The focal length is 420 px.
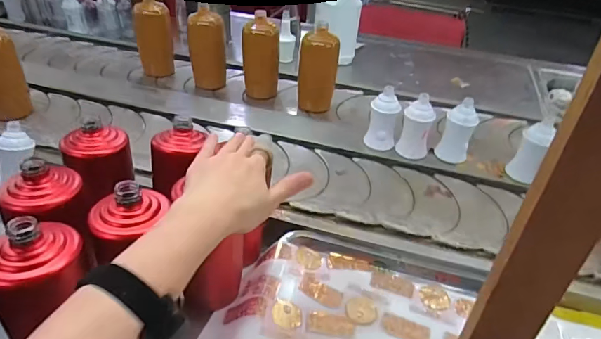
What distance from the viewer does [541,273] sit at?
0.826 feet

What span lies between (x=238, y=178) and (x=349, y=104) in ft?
2.078

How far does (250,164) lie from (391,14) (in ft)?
5.218

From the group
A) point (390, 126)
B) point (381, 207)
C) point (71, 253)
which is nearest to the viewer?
point (71, 253)

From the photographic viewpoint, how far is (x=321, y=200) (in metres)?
0.722

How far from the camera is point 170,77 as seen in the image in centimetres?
107.6

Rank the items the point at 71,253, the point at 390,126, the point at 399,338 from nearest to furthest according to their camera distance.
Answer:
1. the point at 71,253
2. the point at 399,338
3. the point at 390,126

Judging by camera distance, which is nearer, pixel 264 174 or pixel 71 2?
pixel 264 174

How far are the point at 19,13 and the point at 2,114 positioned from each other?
30.49 inches

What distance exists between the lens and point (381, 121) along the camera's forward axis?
0.796m

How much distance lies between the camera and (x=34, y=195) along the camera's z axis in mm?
456

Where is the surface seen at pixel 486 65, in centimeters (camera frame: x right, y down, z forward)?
(57.7, -32.1, 129.2)

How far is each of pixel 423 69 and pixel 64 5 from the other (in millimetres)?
1133

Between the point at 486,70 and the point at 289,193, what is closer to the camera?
the point at 289,193

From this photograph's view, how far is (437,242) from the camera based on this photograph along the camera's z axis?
64.6 cm

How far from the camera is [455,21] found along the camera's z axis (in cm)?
164.8

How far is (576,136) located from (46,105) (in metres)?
0.985

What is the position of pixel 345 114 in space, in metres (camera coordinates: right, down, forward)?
(0.105, -0.126, 0.967)

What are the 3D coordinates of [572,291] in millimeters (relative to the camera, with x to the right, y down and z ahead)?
(385, 172, 589)

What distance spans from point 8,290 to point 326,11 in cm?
105.2

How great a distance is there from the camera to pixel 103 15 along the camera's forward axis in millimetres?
1323

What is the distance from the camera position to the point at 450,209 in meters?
0.699

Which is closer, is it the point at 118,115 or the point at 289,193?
the point at 289,193
